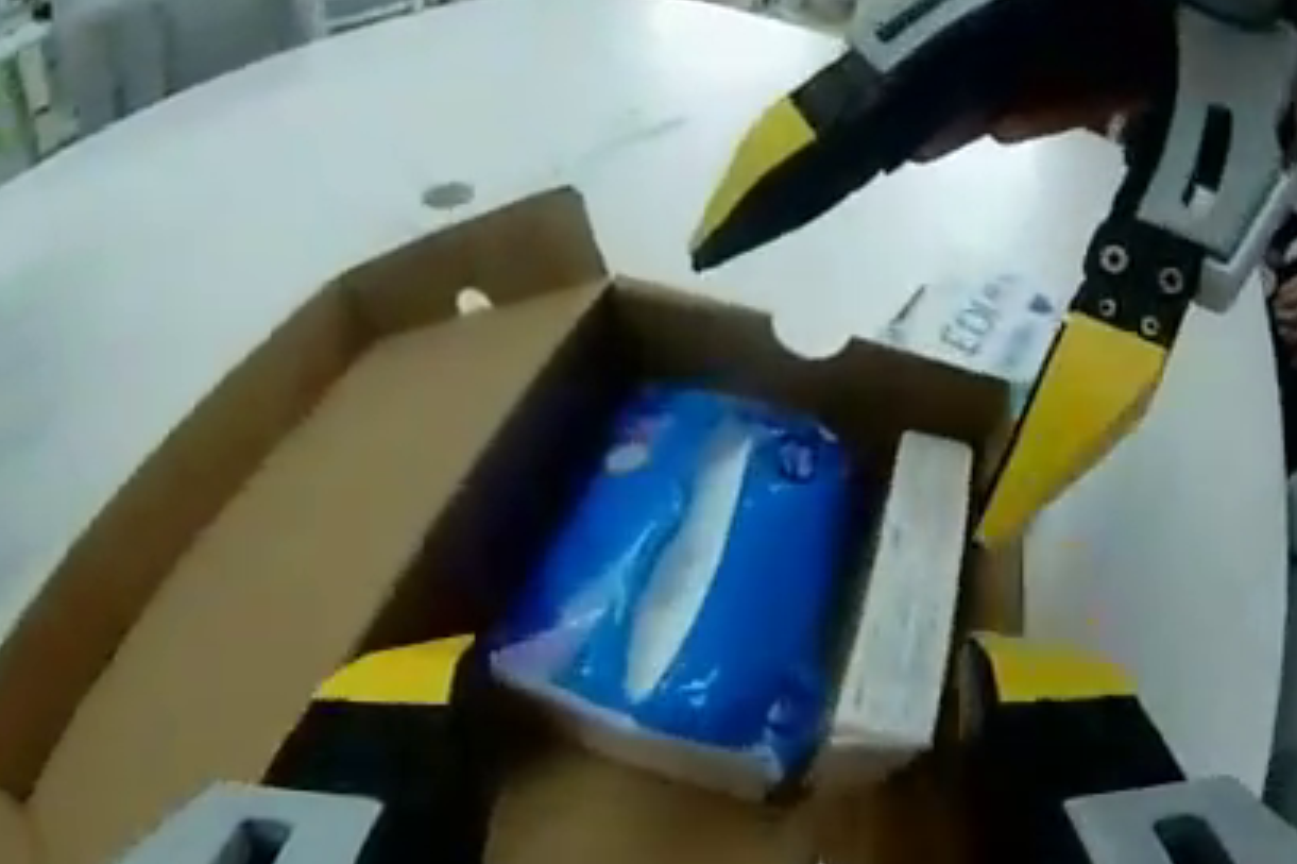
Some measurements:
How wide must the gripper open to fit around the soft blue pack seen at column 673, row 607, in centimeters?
8.6 cm
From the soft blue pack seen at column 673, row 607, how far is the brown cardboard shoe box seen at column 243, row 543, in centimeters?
16.5 cm
